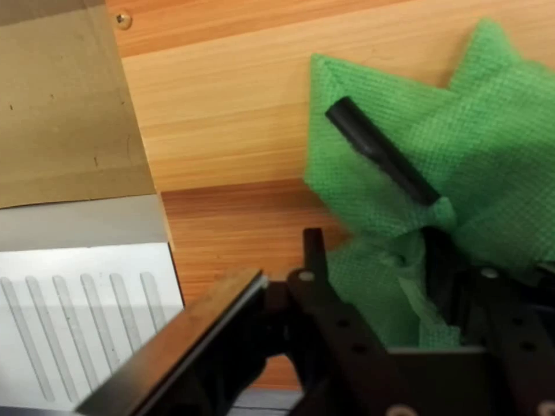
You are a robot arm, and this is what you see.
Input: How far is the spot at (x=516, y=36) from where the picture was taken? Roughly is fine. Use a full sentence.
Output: The depth of the spot at (x=516, y=36) is 14 centimeters.
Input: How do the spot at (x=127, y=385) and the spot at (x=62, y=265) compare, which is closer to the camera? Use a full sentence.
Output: Between the spot at (x=127, y=385) and the spot at (x=62, y=265), the lens is nearest to the spot at (x=127, y=385).
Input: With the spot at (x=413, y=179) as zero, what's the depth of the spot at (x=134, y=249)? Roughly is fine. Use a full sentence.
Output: The depth of the spot at (x=134, y=249) exceeds that of the spot at (x=413, y=179) by 8 centimeters.
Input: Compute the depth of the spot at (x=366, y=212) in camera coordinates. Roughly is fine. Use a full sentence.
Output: The camera depth at the spot at (x=366, y=212) is 16 centimeters.
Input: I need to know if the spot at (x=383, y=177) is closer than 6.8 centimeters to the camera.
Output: No.
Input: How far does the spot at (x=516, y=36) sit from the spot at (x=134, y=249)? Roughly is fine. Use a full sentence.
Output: The straight-line distance between the spot at (x=134, y=249) and the spot at (x=516, y=36) is 19 centimeters.
